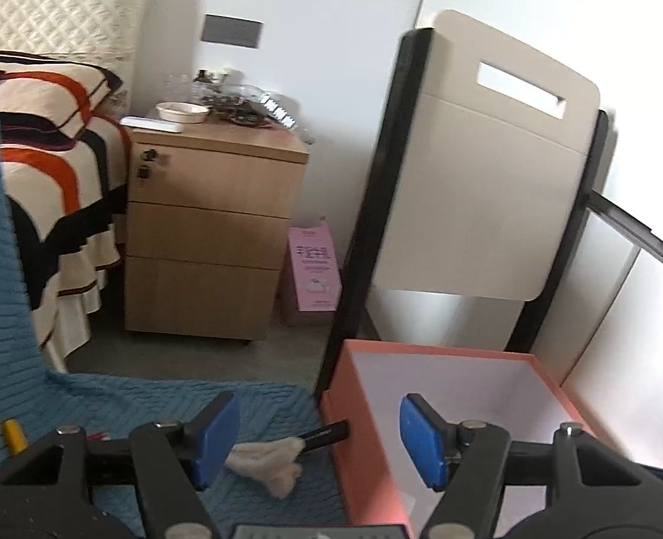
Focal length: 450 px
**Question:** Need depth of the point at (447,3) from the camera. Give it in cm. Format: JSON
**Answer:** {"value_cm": 108.4}

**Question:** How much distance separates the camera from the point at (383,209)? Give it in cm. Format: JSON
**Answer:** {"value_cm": 53.5}

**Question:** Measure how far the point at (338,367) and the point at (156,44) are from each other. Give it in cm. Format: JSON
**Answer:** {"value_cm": 125.4}

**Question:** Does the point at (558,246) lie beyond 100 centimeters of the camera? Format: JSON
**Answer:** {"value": false}

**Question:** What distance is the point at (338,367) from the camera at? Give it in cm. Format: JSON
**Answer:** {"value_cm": 59.9}

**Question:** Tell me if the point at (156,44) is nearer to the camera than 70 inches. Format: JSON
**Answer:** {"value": true}

